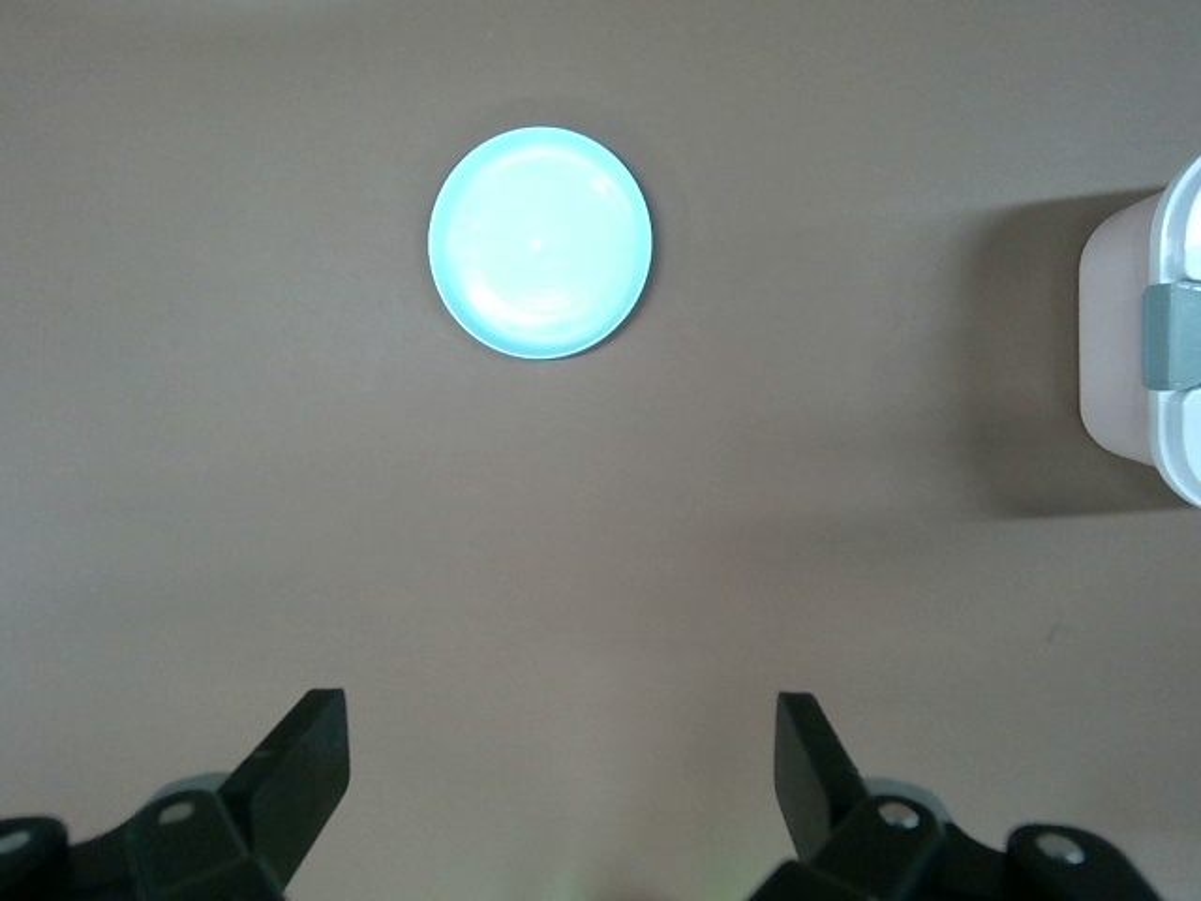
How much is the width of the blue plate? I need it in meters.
0.186
